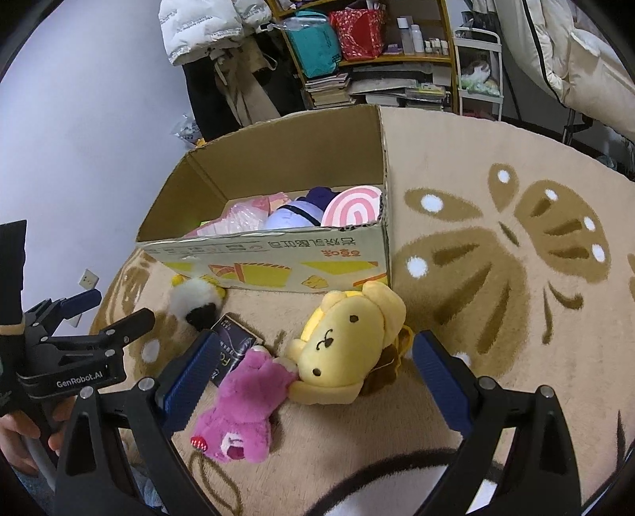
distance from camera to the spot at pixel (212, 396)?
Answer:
About 209 millimeters
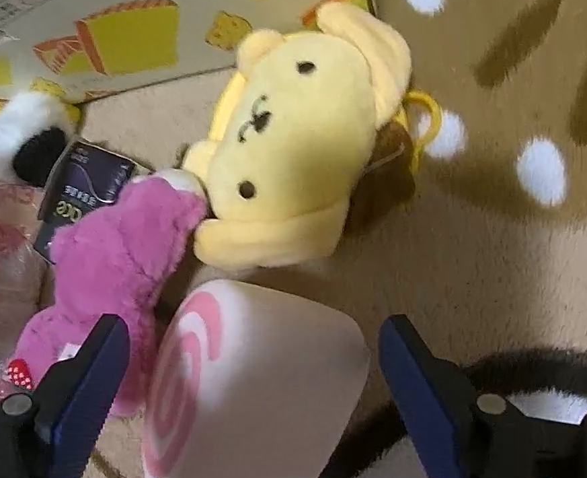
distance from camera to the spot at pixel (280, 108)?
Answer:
About 135 millimeters
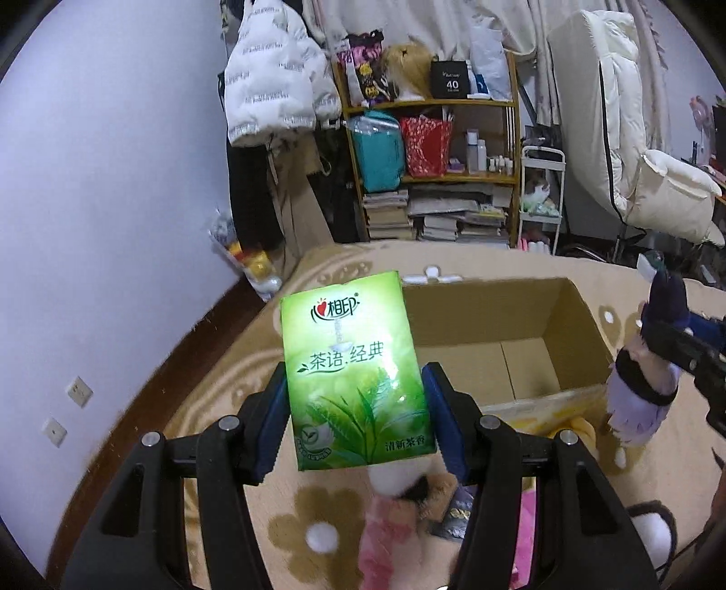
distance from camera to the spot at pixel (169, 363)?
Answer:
About 962 millimeters
